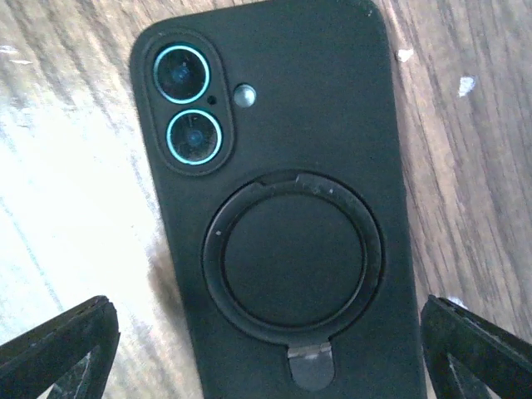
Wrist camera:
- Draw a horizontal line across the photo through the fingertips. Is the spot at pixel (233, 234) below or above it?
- Above.
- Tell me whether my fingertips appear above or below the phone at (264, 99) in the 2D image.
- Below.
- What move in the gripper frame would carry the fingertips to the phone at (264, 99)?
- 0.1 inches left, then 2.3 inches up, then 1.0 inches forward.
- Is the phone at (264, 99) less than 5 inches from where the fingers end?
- Yes.
